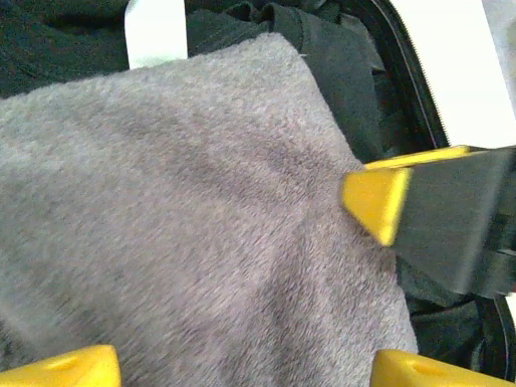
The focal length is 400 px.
* **wrist cam up-down from the gripper's centerline to the small white tag @ column 154, row 14:** Up 3.1 inches.
* **the small white tag @ column 154, row 14 camera range:** 7.9 inches.
* **the small white tag @ column 154, row 14 left/right from fingers:** Left 1.9 inches.
